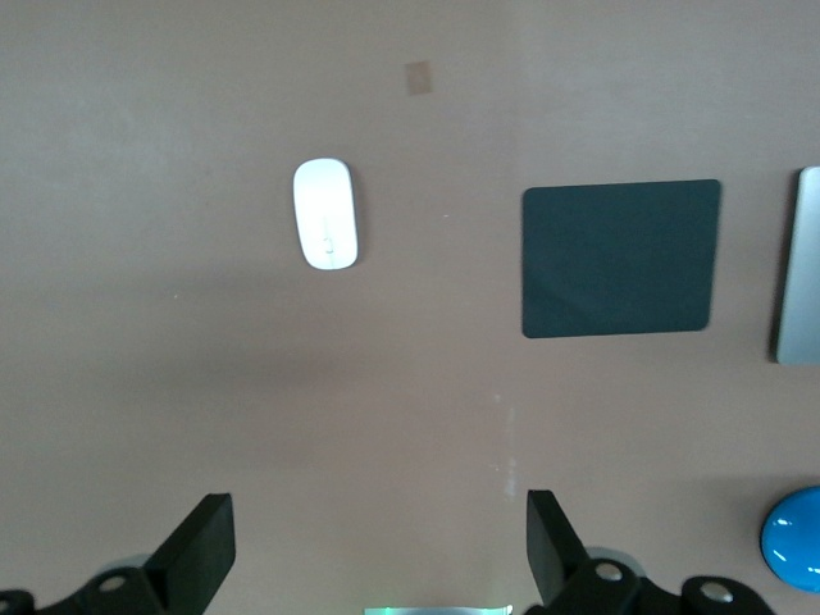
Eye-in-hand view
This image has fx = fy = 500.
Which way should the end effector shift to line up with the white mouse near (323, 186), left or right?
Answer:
Left
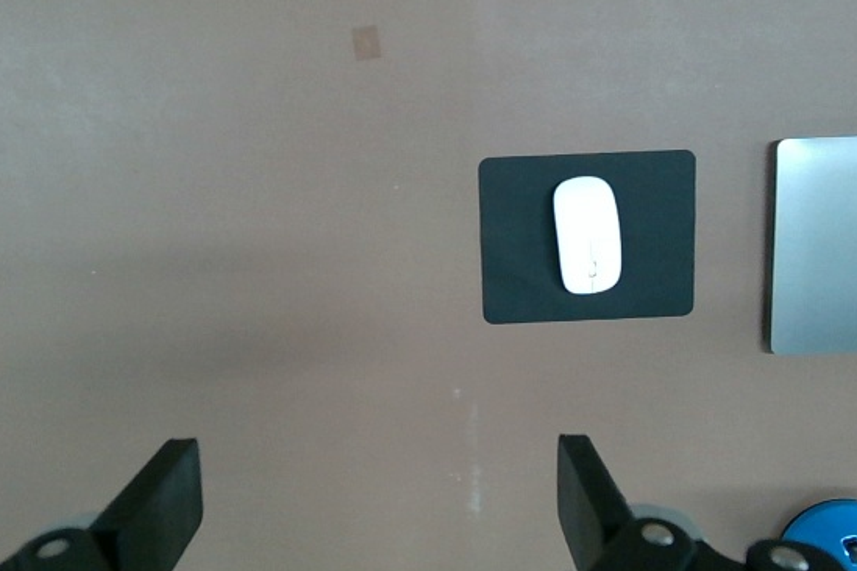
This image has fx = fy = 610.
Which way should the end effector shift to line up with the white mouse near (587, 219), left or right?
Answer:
Right
